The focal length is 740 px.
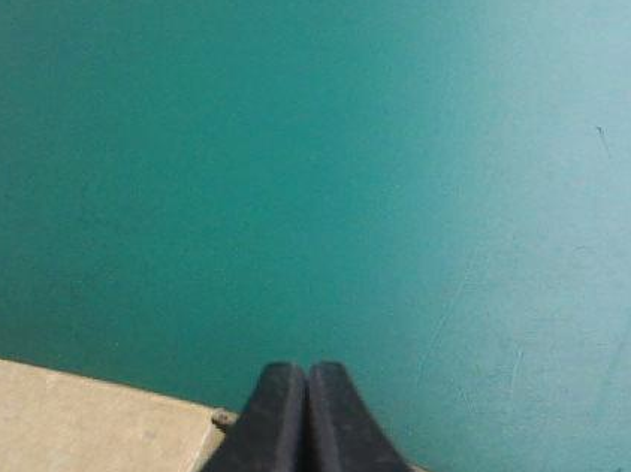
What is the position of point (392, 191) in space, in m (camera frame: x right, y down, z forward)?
(0.045, -0.026, 0.437)

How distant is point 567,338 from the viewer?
37.4cm

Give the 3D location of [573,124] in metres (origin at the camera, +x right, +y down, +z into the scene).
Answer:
(0.141, -0.061, 0.408)

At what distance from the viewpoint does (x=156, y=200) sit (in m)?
0.501

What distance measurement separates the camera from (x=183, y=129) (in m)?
0.513

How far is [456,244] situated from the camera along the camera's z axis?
0.412 meters

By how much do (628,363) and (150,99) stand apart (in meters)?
0.357

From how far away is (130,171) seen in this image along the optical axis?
0.518 m

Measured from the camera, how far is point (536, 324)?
0.381 metres

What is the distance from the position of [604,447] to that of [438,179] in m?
0.164

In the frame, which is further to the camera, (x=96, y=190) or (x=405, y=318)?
(x=96, y=190)

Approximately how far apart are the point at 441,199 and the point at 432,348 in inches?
3.37

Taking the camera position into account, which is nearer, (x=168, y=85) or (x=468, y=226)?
(x=468, y=226)

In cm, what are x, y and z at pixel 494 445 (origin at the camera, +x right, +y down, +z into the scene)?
(8.8, 10.4, 37.1)

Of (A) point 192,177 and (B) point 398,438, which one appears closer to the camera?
(B) point 398,438

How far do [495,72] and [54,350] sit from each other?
0.333 meters

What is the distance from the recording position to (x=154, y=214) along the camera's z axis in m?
0.498

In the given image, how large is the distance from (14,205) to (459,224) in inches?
13.19

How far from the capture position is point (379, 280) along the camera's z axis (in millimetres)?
422

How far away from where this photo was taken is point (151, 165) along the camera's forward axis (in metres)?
0.513

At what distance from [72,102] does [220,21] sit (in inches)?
5.19
